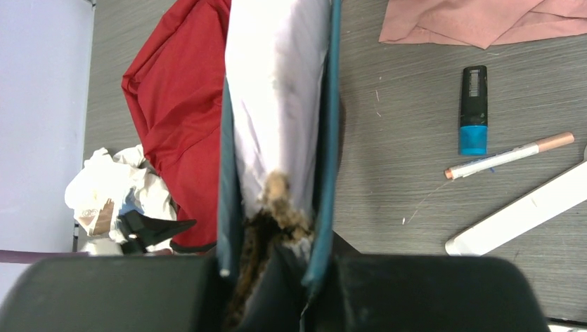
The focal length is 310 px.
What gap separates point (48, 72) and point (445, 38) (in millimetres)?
912

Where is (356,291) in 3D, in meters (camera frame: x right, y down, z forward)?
(0.006, 0.013, 0.031)

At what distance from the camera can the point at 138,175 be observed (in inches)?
22.52

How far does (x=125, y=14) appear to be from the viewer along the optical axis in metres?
0.73

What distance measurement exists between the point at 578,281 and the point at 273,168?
38.8 cm

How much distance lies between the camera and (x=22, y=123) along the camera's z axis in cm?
71.6

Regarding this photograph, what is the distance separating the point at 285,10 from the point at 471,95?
34.5cm

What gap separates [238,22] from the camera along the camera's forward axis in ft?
0.27

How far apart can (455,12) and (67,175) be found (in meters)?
0.93

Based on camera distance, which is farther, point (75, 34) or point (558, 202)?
point (75, 34)

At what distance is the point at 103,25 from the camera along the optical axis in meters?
0.77

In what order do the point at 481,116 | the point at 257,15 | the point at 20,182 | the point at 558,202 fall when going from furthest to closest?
the point at 20,182 > the point at 481,116 > the point at 558,202 > the point at 257,15

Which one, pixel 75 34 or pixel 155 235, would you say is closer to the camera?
pixel 155 235

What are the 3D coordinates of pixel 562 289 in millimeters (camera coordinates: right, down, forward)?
(272, 126, 306)

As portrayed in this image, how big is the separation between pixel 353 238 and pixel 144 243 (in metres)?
0.26

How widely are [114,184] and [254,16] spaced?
582 mm

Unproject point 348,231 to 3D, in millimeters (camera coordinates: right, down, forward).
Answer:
(75, 89, 414)

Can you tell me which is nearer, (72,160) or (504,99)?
(504,99)

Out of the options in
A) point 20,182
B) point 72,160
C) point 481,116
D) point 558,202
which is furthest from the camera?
point 72,160

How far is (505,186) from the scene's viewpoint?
33.7cm

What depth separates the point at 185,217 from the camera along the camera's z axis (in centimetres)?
49.4

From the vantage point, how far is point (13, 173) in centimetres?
69.3

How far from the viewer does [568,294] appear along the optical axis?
0.30 m
